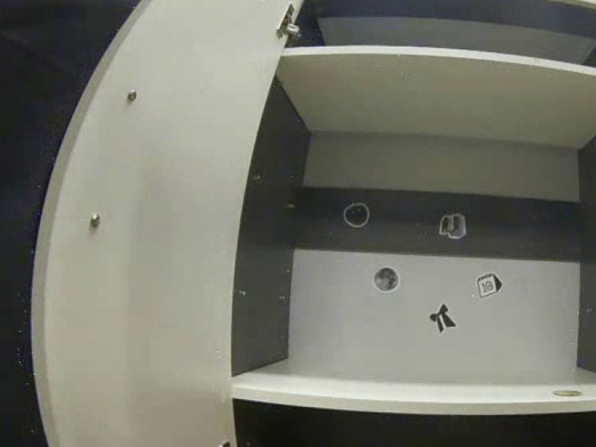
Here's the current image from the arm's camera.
<question>What's the depth to the cabinet near (444, 195)?</question>
<answer>0.655 meters.</answer>
<question>What's the depth of the surface at (250, 310) in this frame?</question>
<answer>0.520 meters.</answer>
<question>Report the depth value at the surface at (579, 367).</question>
<answer>0.543 meters.</answer>
<question>which of the surface at (507, 386) and the surface at (124, 171) does the camera see from farther away</question>
<answer>The surface at (507, 386).</answer>
<question>Report the point-to-point distance between the surface at (507, 386) and the cabinet near (444, 195).</question>
<answer>0.350 meters.</answer>
<question>If you measured from the camera, would the surface at (387, 18) or the surface at (551, 79) be closer?</question>
<answer>The surface at (551, 79).</answer>
<question>Camera distance of the surface at (579, 128)?</question>
<answer>0.539 meters.</answer>
<question>How far does the surface at (124, 171) sit from the surface at (551, 79)?</question>
<answer>0.470 meters.</answer>
